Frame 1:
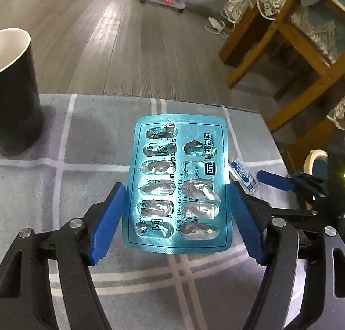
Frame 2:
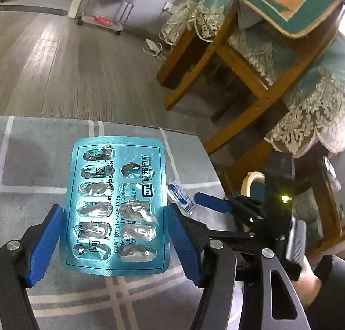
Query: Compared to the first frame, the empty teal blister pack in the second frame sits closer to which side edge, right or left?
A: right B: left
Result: B
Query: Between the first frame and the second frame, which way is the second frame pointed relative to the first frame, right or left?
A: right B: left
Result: A
